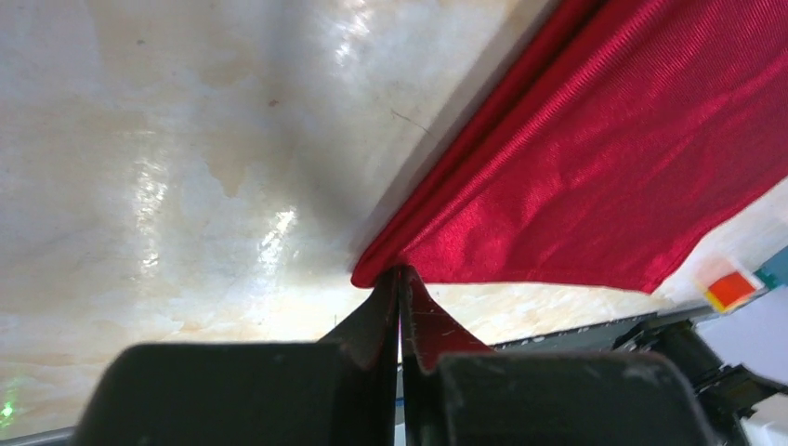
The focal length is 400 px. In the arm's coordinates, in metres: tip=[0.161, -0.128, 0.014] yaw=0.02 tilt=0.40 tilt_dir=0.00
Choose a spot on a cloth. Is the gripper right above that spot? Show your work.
Cloth: pixel (616, 149)
Spot straight below the gripper: (396, 265)
Offset right in the image ≈ 0.085 m
Offset up in the image ≈ 0.032 m
Image right, in the arm's axes = (cos(yaw), sin(yaw)) = (cos(0.02), sin(0.02)) = (1.000, 0.020)
Image up, in the arm's axes = (-sin(yaw), cos(yaw)) = (-0.020, 1.000)
Move = offset right × image right + offset up × image up = 0.085 × (1.000, 0.020) + 0.032 × (-0.020, 1.000) = (0.084, 0.034) m
Target = tip + move = (0.161, -0.128) + (0.084, 0.034) = (0.245, -0.094) m
Distance to move = √(0.084² + 0.034²) = 0.091 m
Lined up (within 0.02 m)? 0.091 ≥ 0.02, so no
